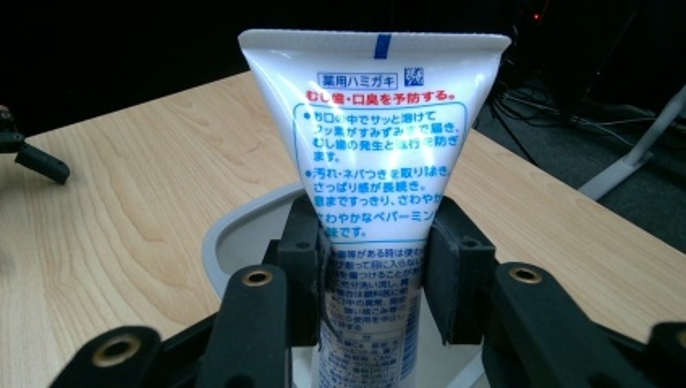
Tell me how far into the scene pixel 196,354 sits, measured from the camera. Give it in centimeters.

approx. 6.3 centimeters

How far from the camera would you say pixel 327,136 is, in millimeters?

approx. 80 millimeters

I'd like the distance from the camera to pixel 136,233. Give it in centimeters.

approx. 29.2 centimeters

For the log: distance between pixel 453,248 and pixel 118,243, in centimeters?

approx. 29.5 centimeters

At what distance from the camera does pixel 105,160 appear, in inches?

approx. 13.8 inches

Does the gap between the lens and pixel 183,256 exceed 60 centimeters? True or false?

false

